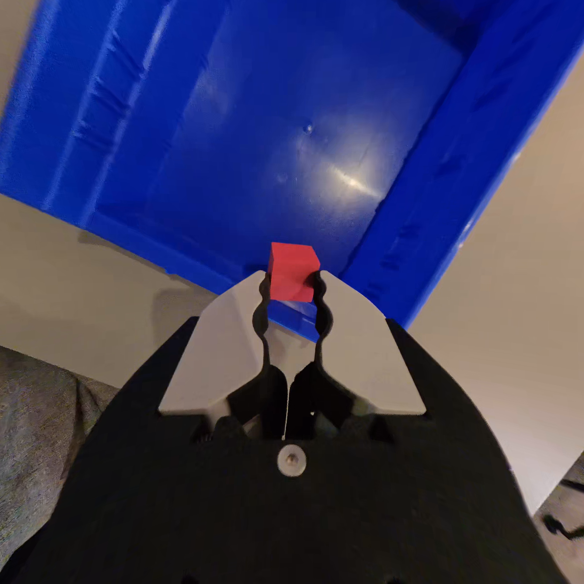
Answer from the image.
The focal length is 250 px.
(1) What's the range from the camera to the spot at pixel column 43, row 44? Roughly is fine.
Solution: approximately 4 inches
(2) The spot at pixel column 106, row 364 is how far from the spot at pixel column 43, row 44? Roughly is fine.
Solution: approximately 9 inches
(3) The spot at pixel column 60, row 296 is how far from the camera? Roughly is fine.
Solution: approximately 9 inches
